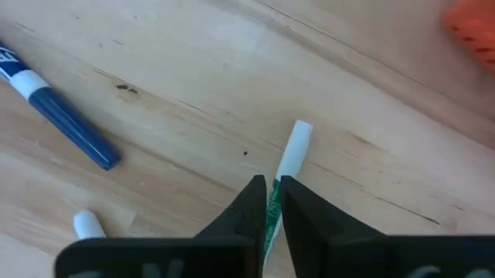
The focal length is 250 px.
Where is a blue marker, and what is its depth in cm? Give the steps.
Pixel: (50, 103)
Opposite edges: (45, 117), (63, 97)
Apparent span = sqrt((63 - 45)^2 + (117 - 97)^2) = 27 px
True span: about 1.2 cm
Depth = focal length * true span / apparent span = 250 * 1.2 / 27 = 11.1 cm
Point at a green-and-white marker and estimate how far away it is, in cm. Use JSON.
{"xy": [298, 144], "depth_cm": 11.7}
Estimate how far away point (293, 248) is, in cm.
8.7
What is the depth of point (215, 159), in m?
0.125
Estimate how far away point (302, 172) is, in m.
0.123
